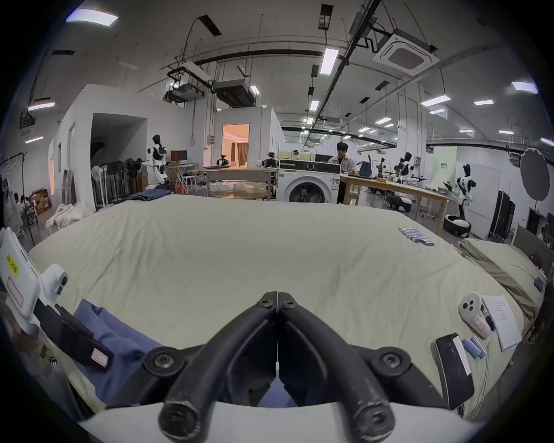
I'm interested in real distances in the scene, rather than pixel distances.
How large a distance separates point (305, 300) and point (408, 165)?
4.571m

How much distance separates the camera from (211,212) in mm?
753

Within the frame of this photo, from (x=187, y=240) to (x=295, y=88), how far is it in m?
9.282

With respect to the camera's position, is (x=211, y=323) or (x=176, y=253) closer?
(x=211, y=323)

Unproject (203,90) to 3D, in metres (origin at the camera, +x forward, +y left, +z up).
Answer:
(4.473, 2.786, 4.971)

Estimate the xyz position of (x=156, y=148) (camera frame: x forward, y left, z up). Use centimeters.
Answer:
(288.7, 279.4, 170.6)

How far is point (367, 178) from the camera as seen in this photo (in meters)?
1.593

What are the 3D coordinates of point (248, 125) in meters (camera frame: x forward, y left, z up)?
(5.818, 1.155, 3.875)

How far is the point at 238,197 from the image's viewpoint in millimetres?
1724

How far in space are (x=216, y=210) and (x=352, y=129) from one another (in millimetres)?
9355

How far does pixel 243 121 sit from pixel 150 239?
6.773 m

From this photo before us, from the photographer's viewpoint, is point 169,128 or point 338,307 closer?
point 338,307

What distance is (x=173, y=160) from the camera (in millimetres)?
4526

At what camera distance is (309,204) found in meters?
1.029

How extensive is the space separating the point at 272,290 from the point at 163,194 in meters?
1.137

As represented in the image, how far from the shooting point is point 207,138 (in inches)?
220.22

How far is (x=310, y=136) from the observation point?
7.680 meters

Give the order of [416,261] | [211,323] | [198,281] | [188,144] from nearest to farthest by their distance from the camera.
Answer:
[211,323] < [198,281] < [416,261] < [188,144]

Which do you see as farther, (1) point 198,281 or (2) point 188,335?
(1) point 198,281

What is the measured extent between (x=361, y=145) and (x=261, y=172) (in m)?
8.159

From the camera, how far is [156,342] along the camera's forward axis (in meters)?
0.172

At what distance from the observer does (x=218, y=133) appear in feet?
19.499

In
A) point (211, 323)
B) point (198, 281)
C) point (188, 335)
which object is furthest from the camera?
point (198, 281)
